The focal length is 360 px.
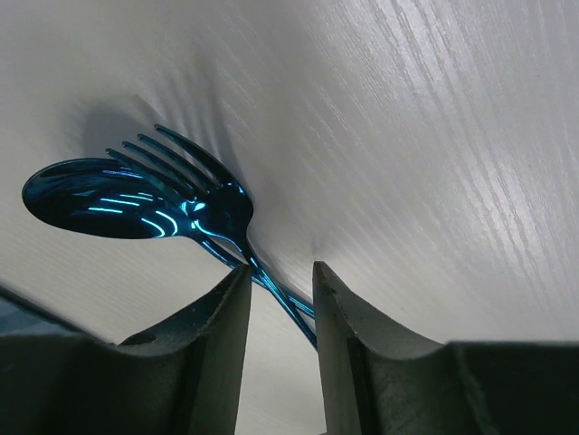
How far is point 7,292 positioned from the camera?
16.1 cm

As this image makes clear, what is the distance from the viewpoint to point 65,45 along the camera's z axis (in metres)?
0.097

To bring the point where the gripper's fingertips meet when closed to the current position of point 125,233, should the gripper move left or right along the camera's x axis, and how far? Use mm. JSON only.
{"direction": "left", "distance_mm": 55}

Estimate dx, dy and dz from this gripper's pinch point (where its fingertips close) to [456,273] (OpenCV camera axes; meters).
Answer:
(0.080, 0.004, 0.012)

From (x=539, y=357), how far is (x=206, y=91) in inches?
3.99

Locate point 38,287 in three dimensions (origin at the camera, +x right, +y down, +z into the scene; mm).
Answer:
(-114, 30, 159)

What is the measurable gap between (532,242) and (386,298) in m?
0.067

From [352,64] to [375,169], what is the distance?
37mm

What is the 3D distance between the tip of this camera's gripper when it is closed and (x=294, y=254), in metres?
0.008

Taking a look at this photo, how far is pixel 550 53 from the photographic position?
10.1cm

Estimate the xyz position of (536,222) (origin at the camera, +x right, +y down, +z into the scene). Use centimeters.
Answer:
(10.0, 0.1, 14.2)

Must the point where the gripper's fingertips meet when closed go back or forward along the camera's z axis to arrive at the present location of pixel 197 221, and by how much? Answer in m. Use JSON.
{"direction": "back", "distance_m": 0.018}

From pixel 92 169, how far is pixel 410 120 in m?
0.103

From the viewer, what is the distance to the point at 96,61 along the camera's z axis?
0.326 feet

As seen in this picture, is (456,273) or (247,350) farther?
(247,350)

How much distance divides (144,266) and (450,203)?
12.8cm

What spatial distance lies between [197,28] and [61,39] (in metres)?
0.037

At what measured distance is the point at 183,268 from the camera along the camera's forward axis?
0.154 meters

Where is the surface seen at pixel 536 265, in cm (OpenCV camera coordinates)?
(11.2, 2.0, 15.8)

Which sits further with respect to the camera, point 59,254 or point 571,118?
point 59,254

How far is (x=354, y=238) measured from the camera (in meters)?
0.145

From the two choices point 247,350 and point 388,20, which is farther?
point 247,350

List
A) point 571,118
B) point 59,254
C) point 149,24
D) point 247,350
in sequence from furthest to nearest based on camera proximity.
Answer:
point 247,350 → point 59,254 → point 571,118 → point 149,24

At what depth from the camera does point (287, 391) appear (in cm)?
23.0

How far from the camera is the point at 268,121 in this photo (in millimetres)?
112

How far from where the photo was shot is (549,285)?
0.168 metres

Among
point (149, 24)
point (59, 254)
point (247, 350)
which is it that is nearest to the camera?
point (149, 24)
